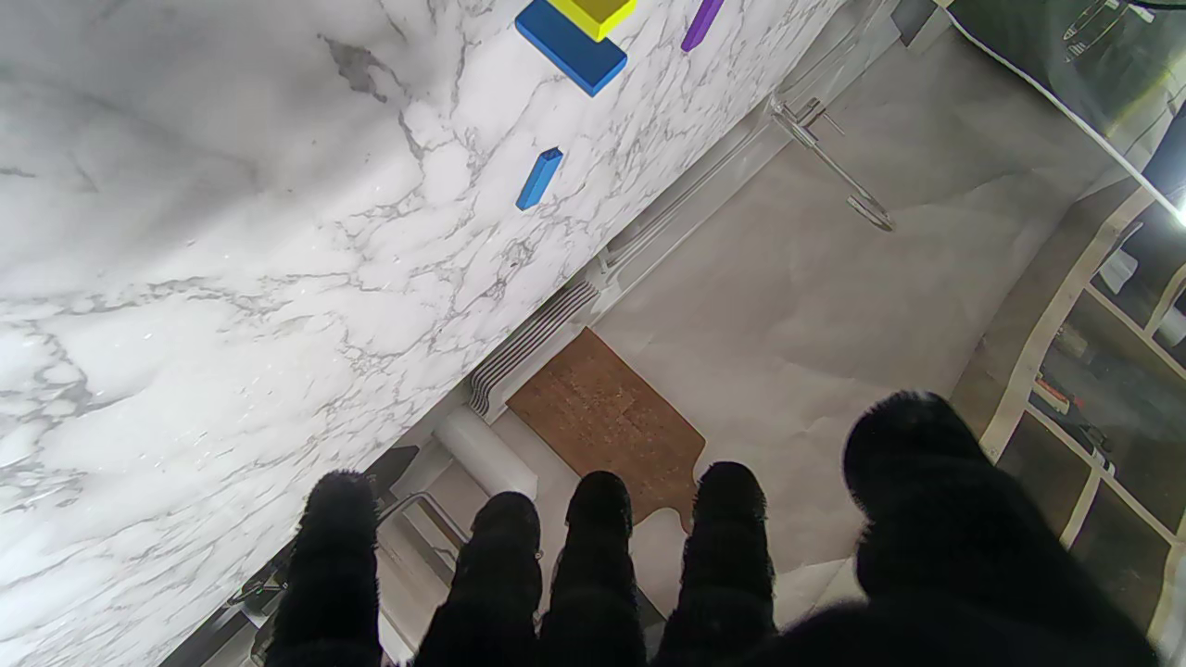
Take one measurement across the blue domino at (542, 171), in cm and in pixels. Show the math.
Real span ≈ 4.7 cm
Edges: (524, 210), (554, 148)
Apparent span = √((554 - 524)² + (210 - 148)²) = 69 px
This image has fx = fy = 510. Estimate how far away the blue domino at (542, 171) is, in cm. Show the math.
Depth = focal length × real span / apparent span = 510 × 4.7 / 69 = 34.7 cm
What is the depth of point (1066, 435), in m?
0.73
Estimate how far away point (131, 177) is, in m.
0.13
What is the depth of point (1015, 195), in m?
0.87
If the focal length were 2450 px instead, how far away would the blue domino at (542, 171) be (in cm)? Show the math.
Depth = focal length × real span / apparent span = 2450 × 4.7 / 69 = 166.9 cm
